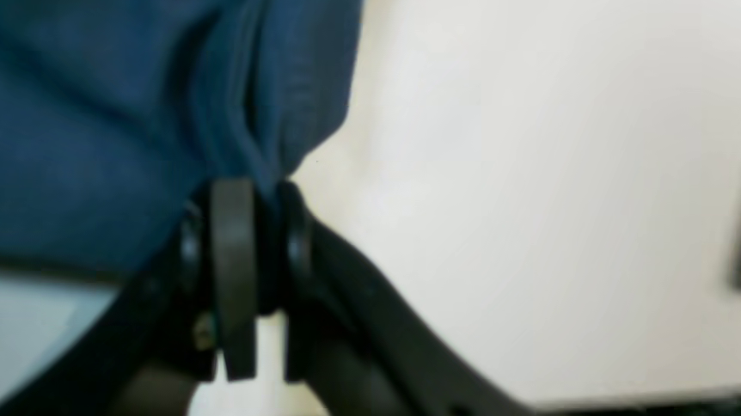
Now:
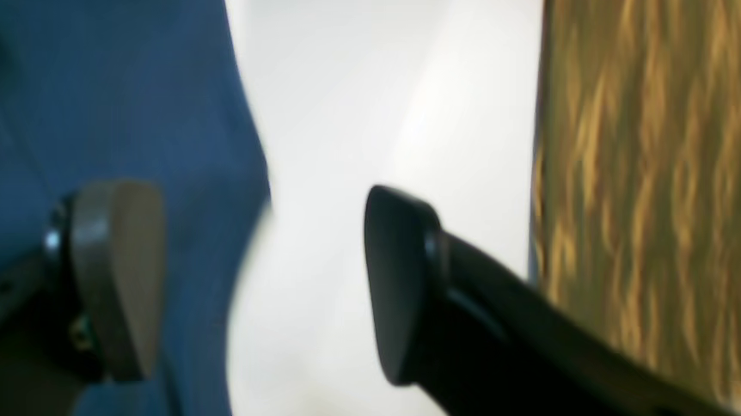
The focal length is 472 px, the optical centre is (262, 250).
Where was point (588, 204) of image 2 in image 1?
out of view
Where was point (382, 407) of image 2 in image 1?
[544, 246]
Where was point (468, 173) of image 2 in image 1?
out of view
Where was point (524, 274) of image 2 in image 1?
out of view
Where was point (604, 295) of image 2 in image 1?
out of view
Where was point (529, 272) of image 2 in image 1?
out of view
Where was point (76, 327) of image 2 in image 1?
on the gripper
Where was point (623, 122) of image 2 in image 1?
out of view
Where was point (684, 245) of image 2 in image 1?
out of view
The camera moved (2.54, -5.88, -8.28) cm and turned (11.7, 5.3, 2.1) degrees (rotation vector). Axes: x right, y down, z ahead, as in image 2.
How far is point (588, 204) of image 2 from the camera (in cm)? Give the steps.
Same point in image 1: out of view, so can't triangulate
Estimated depth ≈ 36.9 cm
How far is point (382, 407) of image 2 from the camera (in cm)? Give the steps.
Same point in image 1: (544, 246)
Lens distortion: small
Corrected for the turn = (544, 246) rotated by (-11.7, -5.3, -2.1) degrees = (493, 332)
Disparity in x = 493 - 382 = 111 px
Pixels from centre = 493 - 262 = 231 px
Depth = (focal length · move right - pixels from centre · move ahead) / disparity = (472 · 2.54 - 231 · (-8.28)) / 111 = (1198.88 - (-1912.68)) / 111 = 3111.56 / 111 = 28.0 cm
